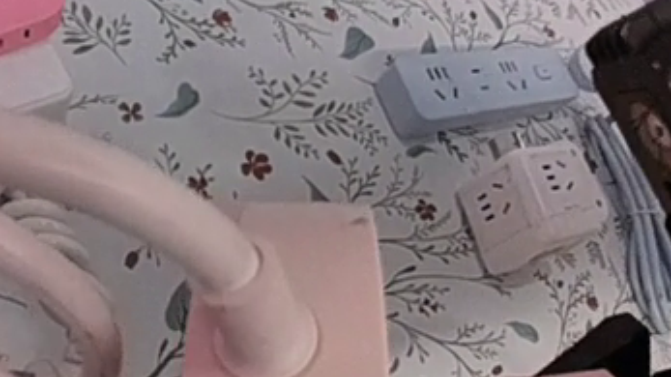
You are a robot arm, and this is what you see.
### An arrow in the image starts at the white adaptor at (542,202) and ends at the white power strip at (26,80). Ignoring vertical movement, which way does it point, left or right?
left

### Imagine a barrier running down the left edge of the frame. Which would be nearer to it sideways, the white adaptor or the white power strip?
the white power strip

